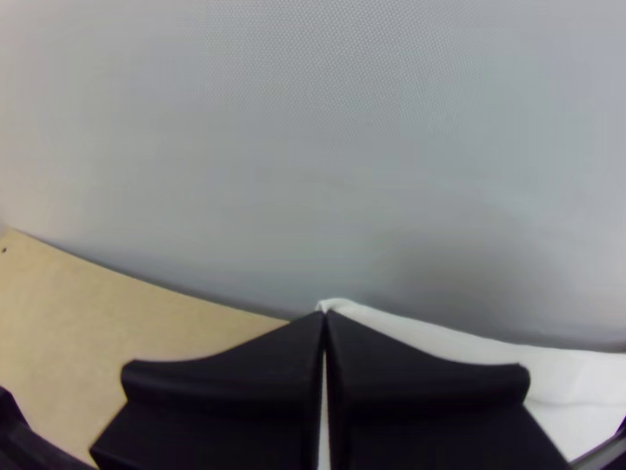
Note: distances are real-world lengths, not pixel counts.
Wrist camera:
Operator: how far between the point at [428, 193] and the point at [390, 178]
Reply in plain English.
Robot: The distance is about 0.8 inches.
Operator: Depth to the point at [390, 178], please. Reply in plain English.
Robot: Around 5.5 inches.
Operator: Need the closer of the point at [428, 193] and the point at [264, 98] to the camera. Reply in plain English.
Robot: The point at [264, 98] is nearer.
Operator: What distance is there between the point at [264, 98] and the point at [350, 222]? Reply in plain English.
Robot: Somewhere around 3.0 inches.
Operator: Is it the point at [315, 104] or the point at [230, 205] that's closer to the camera? Reply in plain English.
Robot: Should be the point at [315, 104].
Operator: For this image, determine the depth of the point at [308, 354]. Reply in plain English.
Robot: I'd say 2.4 inches.
Operator: Where along the depth axis is the point at [350, 222], counting from the camera? Reply in plain English.
Robot: Somewhere near 6.2 inches.
